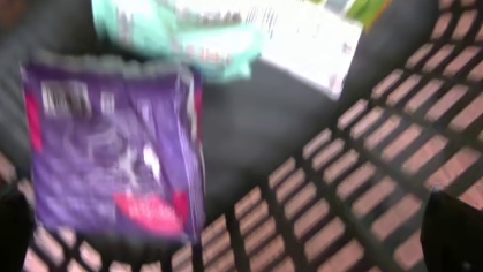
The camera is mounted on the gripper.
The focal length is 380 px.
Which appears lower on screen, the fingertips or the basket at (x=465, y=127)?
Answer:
The fingertips
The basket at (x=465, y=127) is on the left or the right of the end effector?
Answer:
Right
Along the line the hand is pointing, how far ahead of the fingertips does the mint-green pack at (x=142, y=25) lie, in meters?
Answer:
Approx. 0.19 meters
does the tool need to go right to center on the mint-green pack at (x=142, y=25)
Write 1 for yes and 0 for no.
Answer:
0
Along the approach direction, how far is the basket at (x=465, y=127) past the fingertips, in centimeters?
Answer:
Approx. 9 centimeters
